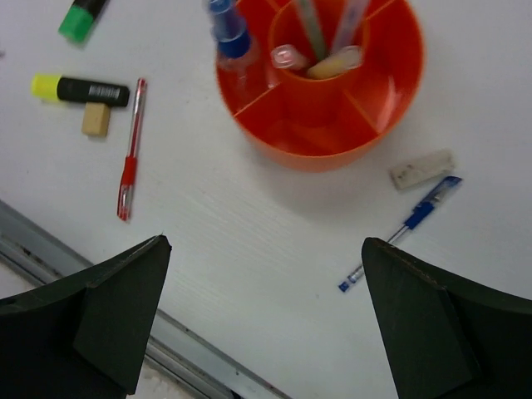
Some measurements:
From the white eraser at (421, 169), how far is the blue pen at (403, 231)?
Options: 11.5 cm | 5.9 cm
5.9 cm
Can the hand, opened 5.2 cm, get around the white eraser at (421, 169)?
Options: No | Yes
Yes
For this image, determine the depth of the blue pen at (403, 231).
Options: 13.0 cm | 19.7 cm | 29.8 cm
29.8 cm
